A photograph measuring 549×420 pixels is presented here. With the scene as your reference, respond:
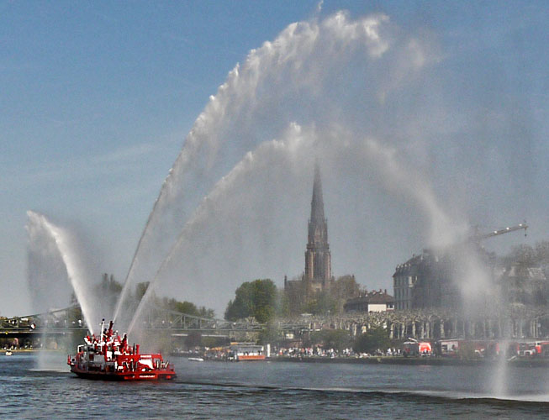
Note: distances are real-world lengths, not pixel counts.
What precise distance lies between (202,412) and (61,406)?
349 inches

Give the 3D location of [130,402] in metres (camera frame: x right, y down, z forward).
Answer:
(-7.94, 10.65, 50.88)

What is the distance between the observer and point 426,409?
148 ft

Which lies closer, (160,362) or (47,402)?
(47,402)

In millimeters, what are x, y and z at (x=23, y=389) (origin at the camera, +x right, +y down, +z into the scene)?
(-17288, 12344, 63375)

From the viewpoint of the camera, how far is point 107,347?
2670 inches

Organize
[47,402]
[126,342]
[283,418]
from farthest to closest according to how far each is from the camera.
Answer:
1. [126,342]
2. [47,402]
3. [283,418]

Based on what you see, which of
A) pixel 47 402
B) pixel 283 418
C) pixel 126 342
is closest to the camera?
pixel 283 418

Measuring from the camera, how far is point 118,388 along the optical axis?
2393 inches

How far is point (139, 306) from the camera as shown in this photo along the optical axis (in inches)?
2279

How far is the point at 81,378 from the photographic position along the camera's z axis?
73.6m

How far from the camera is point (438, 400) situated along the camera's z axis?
4922 cm

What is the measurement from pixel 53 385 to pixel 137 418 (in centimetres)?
2453

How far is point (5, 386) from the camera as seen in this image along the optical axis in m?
66.5

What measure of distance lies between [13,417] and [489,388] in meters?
28.9

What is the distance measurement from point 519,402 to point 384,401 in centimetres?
702

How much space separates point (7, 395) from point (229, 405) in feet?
57.3

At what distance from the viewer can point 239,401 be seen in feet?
165

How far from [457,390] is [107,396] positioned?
21221 mm

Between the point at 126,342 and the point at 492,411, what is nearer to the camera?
the point at 492,411

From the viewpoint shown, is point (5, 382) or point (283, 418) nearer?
point (283, 418)

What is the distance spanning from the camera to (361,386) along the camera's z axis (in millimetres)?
61344

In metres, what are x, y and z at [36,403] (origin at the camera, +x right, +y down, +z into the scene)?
(-13.42, 10.93, 51.97)
